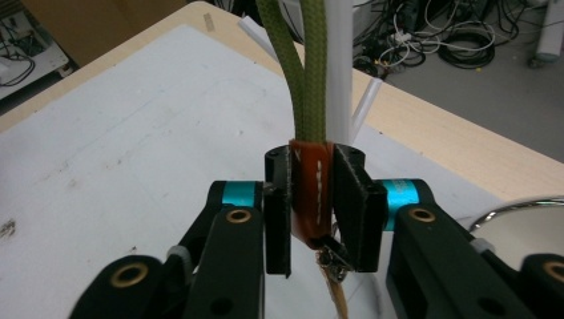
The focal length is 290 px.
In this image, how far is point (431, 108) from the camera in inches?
12.77

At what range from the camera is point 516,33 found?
4.067 ft

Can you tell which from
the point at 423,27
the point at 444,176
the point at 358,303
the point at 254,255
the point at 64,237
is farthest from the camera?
the point at 423,27

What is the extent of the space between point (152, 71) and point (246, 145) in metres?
0.220

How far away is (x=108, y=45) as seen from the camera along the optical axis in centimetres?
156.8

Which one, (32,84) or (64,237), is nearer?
(64,237)

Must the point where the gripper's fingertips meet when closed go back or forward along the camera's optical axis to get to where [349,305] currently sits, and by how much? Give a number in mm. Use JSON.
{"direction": "forward", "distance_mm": 99}

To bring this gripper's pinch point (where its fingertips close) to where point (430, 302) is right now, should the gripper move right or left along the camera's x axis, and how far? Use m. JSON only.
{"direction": "right", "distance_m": 0.018}

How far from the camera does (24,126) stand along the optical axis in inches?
15.64

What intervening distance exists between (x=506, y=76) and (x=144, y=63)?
1.302 m

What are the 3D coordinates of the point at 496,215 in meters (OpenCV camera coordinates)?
(0.106, 0.028, 0.141)

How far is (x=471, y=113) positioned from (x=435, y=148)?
3.135 feet

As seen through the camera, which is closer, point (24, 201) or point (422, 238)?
point (422, 238)

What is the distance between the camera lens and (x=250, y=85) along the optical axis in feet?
1.207

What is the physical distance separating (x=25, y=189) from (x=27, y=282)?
120mm

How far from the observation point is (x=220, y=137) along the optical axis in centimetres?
32.6

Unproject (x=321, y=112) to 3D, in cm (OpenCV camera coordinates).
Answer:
(1.2, -1.5, 8.9)

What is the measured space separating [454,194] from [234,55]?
326 millimetres

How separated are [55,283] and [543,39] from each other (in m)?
1.579

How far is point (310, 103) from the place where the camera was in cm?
8.7

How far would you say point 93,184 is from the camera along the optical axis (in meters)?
0.318

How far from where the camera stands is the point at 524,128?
987 millimetres

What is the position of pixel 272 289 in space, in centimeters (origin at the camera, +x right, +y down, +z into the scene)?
(-0.8, 10.2, 22.6)

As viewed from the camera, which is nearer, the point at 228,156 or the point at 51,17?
the point at 228,156

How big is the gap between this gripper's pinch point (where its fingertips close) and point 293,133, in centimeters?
20.2

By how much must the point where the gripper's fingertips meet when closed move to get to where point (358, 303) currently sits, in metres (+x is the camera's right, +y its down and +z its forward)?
(0.047, 0.098, 0.099)

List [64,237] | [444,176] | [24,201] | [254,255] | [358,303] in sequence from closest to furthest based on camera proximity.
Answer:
[254,255], [358,303], [444,176], [64,237], [24,201]
